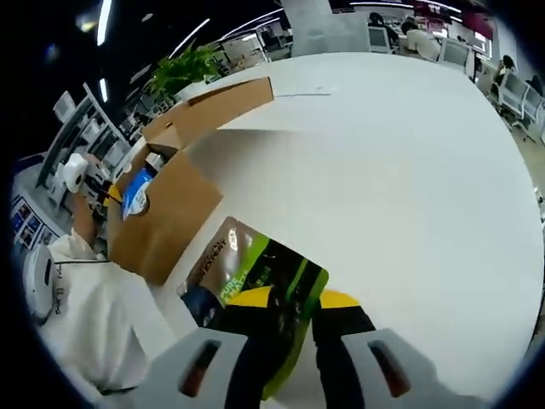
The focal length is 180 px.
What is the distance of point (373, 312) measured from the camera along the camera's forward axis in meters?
0.12

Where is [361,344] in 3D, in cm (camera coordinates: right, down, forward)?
(2.8, 5.2, 4.9)

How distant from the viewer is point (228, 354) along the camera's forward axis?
0.04 metres

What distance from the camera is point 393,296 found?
0.405ft

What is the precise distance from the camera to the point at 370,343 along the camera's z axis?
49 mm

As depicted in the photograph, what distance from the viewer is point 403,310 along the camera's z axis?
0.371 ft

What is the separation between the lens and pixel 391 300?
0.12 meters

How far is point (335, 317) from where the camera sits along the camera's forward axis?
7.3 centimetres

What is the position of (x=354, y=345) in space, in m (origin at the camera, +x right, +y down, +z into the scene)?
(0.025, 0.051, 0.049)

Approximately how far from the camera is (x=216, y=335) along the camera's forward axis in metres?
0.06

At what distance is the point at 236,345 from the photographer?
0.05 meters
